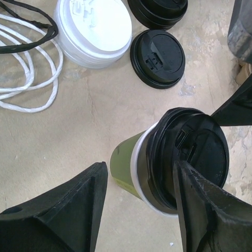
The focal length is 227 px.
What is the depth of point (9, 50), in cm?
21.6
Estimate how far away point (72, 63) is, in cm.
27.8
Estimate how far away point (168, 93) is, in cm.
34.2
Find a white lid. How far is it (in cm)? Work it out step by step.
Pixel: (94, 29)
Edges: (59, 34), (132, 34)
Span in pixels = 132 - 59 = 73 px
Real span: about 8.4 cm
Distance from the camera = focal length * real span / span in pixels = 227 * 8.4 / 73 = 26.1 cm
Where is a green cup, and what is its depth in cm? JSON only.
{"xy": [123, 165], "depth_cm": 21.5}
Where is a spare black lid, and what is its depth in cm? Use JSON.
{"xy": [157, 58], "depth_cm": 32.6}
